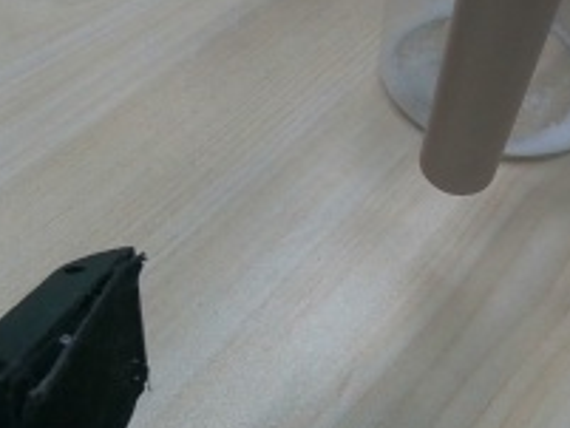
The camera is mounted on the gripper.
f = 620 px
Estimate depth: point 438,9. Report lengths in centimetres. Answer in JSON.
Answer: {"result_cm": 15.7}
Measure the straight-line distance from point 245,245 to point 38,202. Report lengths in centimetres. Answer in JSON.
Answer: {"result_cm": 6.0}
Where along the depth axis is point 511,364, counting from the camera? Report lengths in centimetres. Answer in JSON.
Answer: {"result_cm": 14.2}
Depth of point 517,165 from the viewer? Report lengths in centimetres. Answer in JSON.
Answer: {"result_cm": 17.9}
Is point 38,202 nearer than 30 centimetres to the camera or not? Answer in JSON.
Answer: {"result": true}
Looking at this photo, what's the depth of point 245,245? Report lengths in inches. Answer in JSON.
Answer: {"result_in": 6.5}
